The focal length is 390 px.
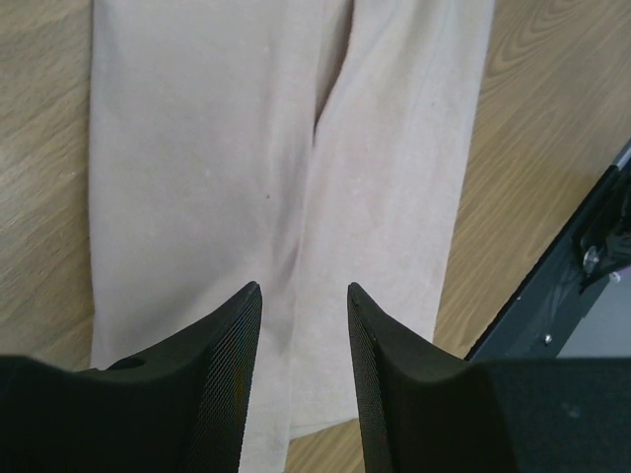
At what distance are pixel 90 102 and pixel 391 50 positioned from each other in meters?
0.155

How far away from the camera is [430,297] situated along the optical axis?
27.7 cm

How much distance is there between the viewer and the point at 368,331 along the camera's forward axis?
0.308 ft

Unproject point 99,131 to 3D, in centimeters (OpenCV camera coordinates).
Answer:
(-8.4, -4.2, 14.7)

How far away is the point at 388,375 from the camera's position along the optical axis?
2.56 inches

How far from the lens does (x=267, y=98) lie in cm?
18.1

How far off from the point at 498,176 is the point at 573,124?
0.383 feet

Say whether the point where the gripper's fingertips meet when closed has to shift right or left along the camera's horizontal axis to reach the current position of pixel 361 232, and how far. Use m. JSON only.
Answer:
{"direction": "right", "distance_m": 0.032}

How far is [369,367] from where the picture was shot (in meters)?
0.082

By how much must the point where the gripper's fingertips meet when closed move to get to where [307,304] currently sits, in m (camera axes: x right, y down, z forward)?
(0.000, 0.017, 0.070)

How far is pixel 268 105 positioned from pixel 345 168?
5.6cm

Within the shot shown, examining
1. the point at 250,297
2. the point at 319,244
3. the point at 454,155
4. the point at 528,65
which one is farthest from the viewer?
the point at 528,65

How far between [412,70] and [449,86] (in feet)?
0.114

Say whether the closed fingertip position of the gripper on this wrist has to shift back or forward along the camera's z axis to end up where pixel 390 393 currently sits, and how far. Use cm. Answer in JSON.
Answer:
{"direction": "back", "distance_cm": 9.1}

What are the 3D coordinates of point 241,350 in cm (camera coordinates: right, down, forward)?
(-2.1, 3.0, 10.7)

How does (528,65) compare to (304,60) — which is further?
(528,65)

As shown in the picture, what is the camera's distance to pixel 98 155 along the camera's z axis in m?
0.148

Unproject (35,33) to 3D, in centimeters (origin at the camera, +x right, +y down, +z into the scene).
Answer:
(-9.7, -7.1, 13.1)

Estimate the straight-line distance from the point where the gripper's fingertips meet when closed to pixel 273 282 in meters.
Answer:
0.058

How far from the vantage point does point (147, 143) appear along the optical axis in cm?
15.7

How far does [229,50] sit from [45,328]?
0.137 meters

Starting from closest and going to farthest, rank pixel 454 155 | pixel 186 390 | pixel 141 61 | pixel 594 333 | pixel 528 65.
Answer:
pixel 186 390 < pixel 141 61 < pixel 454 155 < pixel 528 65 < pixel 594 333

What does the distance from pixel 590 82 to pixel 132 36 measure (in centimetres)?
38.1

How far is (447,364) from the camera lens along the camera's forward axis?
7.2 centimetres

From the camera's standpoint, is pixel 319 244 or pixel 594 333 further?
pixel 594 333

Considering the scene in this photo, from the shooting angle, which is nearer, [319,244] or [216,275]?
[216,275]

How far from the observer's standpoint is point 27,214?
14.0 cm
